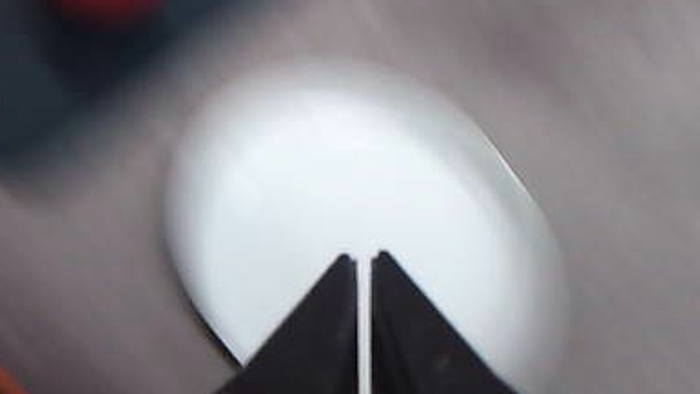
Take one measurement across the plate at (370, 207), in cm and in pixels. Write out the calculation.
Actual span ≈ 18.9 cm
Edge pixels: (191, 300), (529, 193)
Span in pixels = sqrt((529 - 191)^2 + (300 - 193)^2) = 355 px
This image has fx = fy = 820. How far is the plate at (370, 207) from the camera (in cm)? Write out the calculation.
Distance = focal length * actual span / span in pixels = 820 * 18.9 / 355 = 43.7 cm
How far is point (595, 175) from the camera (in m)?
0.493
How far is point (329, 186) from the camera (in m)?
0.457
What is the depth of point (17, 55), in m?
0.487
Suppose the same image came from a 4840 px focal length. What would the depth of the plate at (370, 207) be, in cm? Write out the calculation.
Distance = focal length * actual span / span in pixels = 4840 * 18.9 / 355 = 257.7 cm
